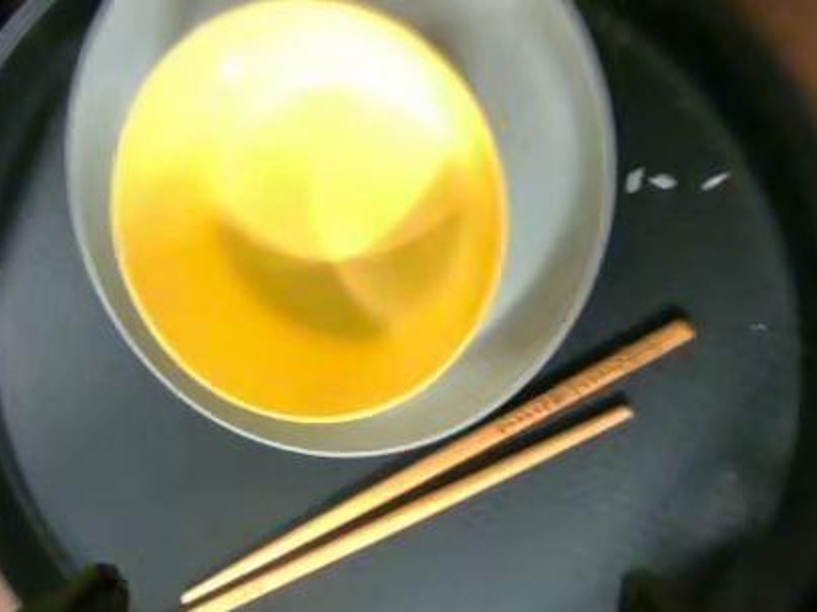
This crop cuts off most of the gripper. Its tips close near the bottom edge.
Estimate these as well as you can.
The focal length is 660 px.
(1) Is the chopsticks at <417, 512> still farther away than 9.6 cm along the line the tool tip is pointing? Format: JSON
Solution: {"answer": true}
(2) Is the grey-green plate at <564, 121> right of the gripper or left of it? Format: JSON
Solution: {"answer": "right"}
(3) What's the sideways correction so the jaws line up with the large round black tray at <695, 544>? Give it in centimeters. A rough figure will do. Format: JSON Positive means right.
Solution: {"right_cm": 12}
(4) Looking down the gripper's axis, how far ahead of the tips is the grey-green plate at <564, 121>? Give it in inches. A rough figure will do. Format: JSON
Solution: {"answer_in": 5}
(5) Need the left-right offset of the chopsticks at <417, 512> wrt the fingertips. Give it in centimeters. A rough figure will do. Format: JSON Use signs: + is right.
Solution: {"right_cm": 2}
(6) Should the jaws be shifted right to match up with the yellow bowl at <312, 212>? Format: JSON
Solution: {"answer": false}
